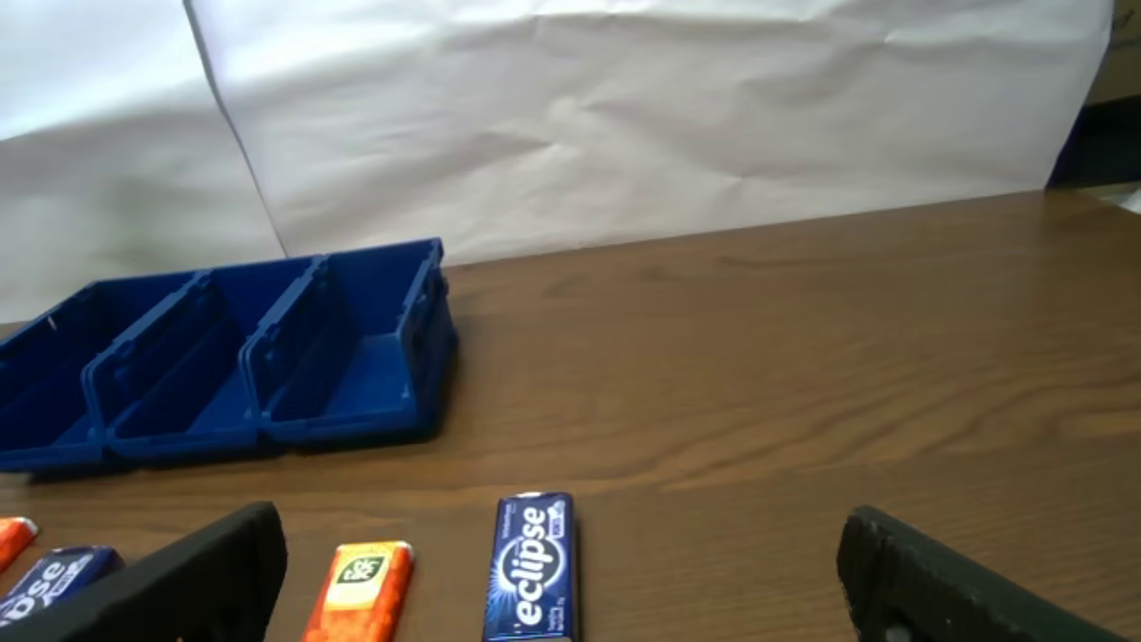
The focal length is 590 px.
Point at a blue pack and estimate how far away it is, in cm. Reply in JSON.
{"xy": [532, 569], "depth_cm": 26.4}
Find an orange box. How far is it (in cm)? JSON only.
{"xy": [362, 589], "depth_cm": 27.4}
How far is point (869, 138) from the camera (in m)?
0.578
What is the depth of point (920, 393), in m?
0.368
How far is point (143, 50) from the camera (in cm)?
50.8
